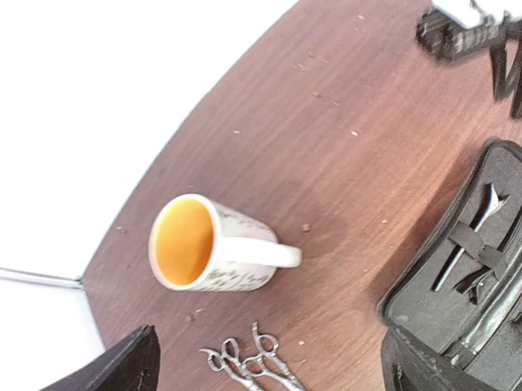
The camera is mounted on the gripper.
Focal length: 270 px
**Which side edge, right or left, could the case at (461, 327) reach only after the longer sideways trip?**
Left

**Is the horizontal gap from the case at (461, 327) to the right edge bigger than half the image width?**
No

